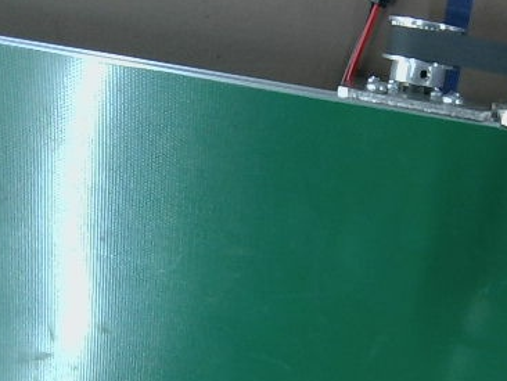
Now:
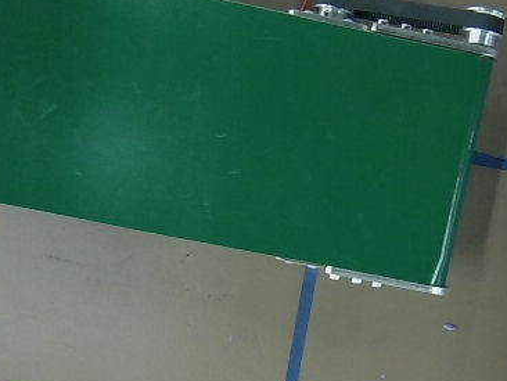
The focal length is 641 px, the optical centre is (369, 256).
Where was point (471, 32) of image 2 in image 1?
out of view
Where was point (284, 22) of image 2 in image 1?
[329, 116]
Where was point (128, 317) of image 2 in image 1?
out of view
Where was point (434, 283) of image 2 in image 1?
out of view
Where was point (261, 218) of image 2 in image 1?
out of view
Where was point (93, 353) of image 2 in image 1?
out of view
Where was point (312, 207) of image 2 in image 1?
out of view
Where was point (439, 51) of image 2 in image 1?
out of view
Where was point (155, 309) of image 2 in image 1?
out of view
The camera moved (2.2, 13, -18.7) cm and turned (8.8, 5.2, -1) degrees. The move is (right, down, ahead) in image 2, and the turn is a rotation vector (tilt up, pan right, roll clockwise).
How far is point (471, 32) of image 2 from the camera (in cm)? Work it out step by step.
In image 1: out of view, so can't triangulate
Depth by eye ≈ 39.8 cm
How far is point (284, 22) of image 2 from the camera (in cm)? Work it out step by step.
In image 1: (329, 116)
Lens distortion: small
Without the rotation = (329, 116) rotated by (-8.8, -5.2, 1) degrees = (273, 215)
Shift in y = 215 - 22 = 193 px
Pixels from centre = 215 - 256 = -41 px
Depth = (focal length × move down - pixels from centre × move ahead) / shift = (641 × 13 - (-41) × (-18.7)) / 193 = (8333 - 766.7) / 193 = 7566.3 / 193 = 39.2 cm
